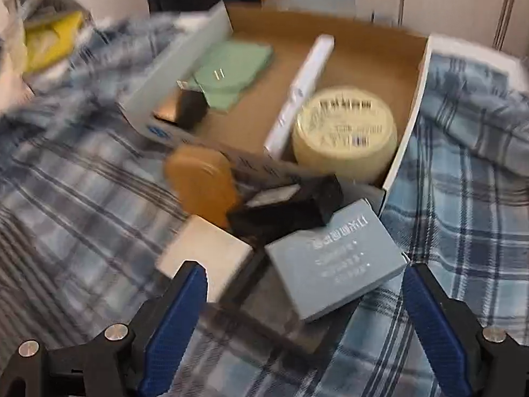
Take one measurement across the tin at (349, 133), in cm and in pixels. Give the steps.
True span ≈ 6.9 cm
Endpoints: (296, 119), (397, 146)
Apparent span = √((397 − 296)² + (146 − 119)²) = 105 px
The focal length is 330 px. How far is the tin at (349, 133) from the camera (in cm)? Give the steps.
Distance = focal length × true span ÷ apparent span = 330 × 6.9 ÷ 105 = 21.7 cm
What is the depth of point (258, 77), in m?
0.32
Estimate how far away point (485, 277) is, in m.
0.19
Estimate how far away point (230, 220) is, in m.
0.21
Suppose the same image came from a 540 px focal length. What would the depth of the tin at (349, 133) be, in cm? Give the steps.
Distance = focal length × true span ÷ apparent span = 540 × 6.9 ÷ 105 = 35.5 cm
